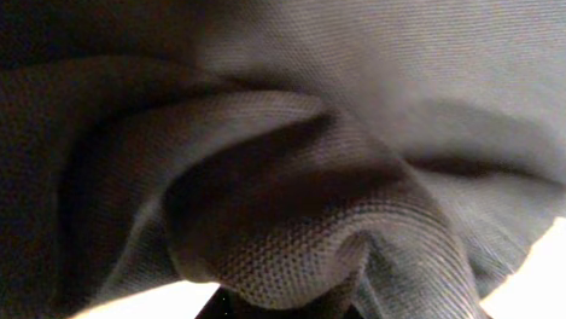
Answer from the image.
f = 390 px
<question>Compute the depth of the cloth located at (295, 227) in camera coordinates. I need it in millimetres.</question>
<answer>64 millimetres or so.</answer>
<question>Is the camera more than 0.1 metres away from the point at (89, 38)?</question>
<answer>no</answer>
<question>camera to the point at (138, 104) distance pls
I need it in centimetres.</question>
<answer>Roughly 7.8 centimetres from the viewpoint.</answer>
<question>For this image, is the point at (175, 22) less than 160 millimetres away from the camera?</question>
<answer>yes</answer>
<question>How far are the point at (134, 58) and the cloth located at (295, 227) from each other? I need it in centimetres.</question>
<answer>The distance is about 4.6 centimetres.</answer>
